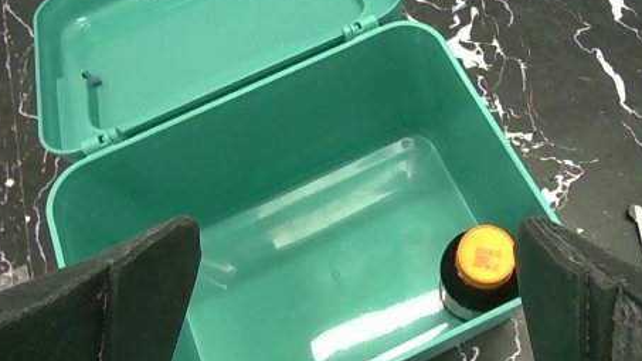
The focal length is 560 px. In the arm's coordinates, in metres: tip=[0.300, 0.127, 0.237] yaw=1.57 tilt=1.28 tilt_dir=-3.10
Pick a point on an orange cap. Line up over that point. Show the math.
Orange cap: at (485, 258)
Going straight down, the gripper lands at: (413, 327)
Error right in the picture ≈ 0.042 m
Error up in the picture ≈ 0.020 m
Picture right, in the arm's axes = (cos(yaw), sin(yaw)) = (cos(1.57), sin(1.57)) = (0.001, 1.000)
Picture up, in the arm's axes = (-sin(yaw), cos(yaw)) = (-1.000, 0.001)
Move = error right · picture right + error up · picture up = 0.042 · (0.001, 1.000) + 0.020 · (-1.000, 0.001) = (-0.020, 0.042) m
Target = tip + move = (0.300, 0.127) + (-0.020, 0.042) = (0.280, 0.169) m
Length of the move = √((-0.020)² + 0.042²) = 0.047 m
Lined up before moving (within 0.02 m)? 0.047 ≥ 0.02, so no
